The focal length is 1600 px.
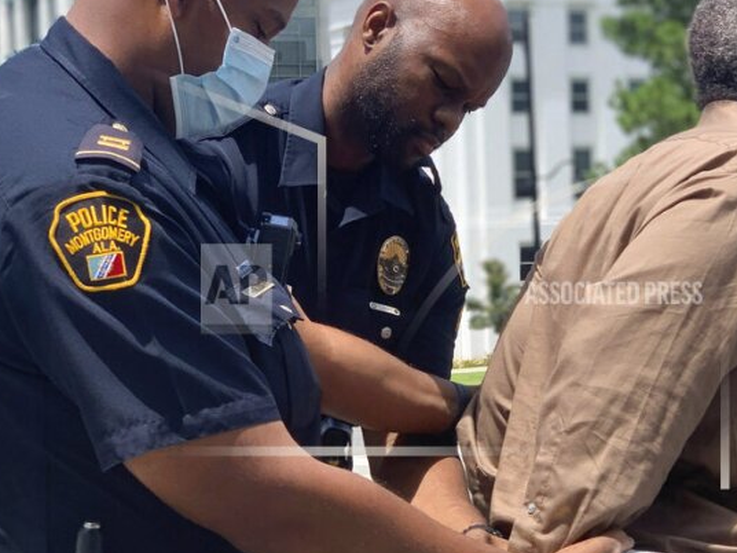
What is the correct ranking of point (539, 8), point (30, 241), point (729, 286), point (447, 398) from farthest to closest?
point (539, 8) > point (447, 398) > point (729, 286) > point (30, 241)

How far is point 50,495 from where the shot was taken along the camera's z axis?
1.92m

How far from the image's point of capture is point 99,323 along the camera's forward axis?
5.84ft

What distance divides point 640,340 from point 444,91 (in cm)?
75

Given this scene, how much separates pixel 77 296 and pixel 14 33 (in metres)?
4.85

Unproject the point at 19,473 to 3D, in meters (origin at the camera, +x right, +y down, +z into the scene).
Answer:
(-0.41, 0.23, 1.91)

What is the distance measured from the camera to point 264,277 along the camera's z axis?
2.04m

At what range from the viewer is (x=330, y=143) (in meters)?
2.82

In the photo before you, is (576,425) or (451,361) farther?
(451,361)

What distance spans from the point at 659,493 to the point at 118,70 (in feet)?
3.21

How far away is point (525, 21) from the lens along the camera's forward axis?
4025 mm

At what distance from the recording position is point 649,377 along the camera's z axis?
2140 millimetres

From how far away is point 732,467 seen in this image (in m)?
2.23

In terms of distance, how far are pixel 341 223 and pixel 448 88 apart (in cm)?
30

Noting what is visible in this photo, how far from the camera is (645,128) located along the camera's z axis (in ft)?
97.0

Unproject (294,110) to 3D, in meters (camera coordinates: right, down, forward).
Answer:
(-0.13, -0.29, 2.80)

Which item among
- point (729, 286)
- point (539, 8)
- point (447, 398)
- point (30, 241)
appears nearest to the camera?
point (30, 241)

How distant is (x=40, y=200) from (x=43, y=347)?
17cm

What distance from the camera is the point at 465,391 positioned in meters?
2.67

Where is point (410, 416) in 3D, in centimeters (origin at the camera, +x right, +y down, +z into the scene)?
(7, 23, 259)

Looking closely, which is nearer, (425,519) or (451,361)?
(425,519)

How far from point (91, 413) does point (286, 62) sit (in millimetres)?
1196

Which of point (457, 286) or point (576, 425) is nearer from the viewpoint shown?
point (576, 425)
